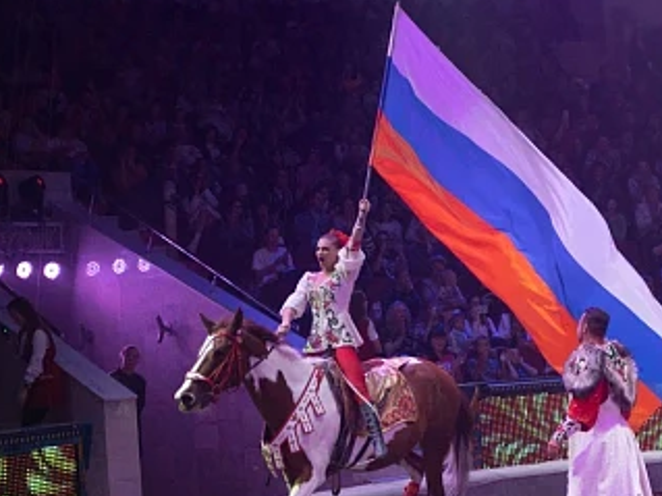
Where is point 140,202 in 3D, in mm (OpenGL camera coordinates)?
(-2778, 664, -22838)

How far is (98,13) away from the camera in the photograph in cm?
2710

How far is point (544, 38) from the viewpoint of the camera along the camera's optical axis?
97.6ft

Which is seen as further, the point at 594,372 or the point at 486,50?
the point at 486,50

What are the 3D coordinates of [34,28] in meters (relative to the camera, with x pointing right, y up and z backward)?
(-4.88, 3.63, -26.07)

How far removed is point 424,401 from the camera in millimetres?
12476

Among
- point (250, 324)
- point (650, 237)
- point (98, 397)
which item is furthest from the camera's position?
point (650, 237)

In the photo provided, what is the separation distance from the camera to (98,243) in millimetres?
20888

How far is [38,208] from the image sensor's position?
69.5ft

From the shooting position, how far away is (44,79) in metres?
25.2

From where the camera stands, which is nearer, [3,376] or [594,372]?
[594,372]

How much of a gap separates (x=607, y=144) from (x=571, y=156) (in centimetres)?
62

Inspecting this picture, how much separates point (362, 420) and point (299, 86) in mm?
14880

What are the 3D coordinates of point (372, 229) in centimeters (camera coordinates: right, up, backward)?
(61, 27, -2245)

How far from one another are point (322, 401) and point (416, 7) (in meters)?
19.3

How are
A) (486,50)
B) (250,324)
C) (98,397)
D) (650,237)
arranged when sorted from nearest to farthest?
1. (250,324)
2. (98,397)
3. (650,237)
4. (486,50)

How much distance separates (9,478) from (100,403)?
5.77 m

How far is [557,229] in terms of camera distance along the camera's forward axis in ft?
41.7

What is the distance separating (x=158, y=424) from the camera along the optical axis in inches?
780

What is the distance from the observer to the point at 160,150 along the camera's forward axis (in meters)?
23.9

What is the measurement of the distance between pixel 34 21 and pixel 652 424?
13.9 m

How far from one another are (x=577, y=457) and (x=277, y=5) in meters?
18.4

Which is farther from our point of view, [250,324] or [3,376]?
[3,376]
